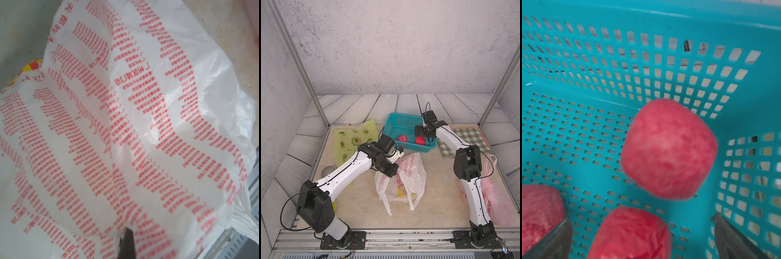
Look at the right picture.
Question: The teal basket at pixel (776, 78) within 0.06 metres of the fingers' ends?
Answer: no

